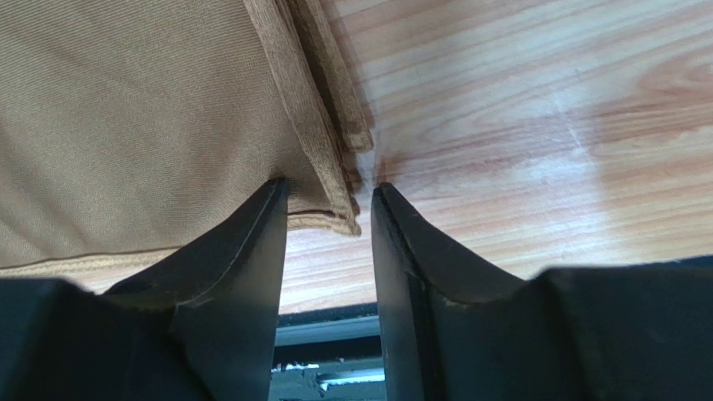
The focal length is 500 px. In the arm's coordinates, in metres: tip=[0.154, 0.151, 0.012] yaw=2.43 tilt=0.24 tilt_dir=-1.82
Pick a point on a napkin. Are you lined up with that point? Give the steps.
Napkin: pixel (51, 35)
Where the gripper would land: (327, 194)
Offset right in the picture ≈ -0.073 m
Offset up in the picture ≈ 0.048 m
Picture right, in the arm's axes = (cos(yaw), sin(yaw)) = (cos(2.43), sin(2.43)) = (-0.757, 0.653)
Picture up, in the arm's axes = (-sin(yaw), cos(yaw)) = (-0.653, -0.757)
Move = offset right * picture right + offset up * picture up = -0.073 * (-0.757, 0.653) + 0.048 * (-0.653, -0.757) = (0.024, -0.084) m
Target = tip + move = (0.154, 0.151) + (0.024, -0.084) = (0.178, 0.067) m
Distance to move = sqrt(0.024^2 + (-0.084)^2) = 0.087 m
Lined up (within 0.02 m)? 0.087 >= 0.02, so no
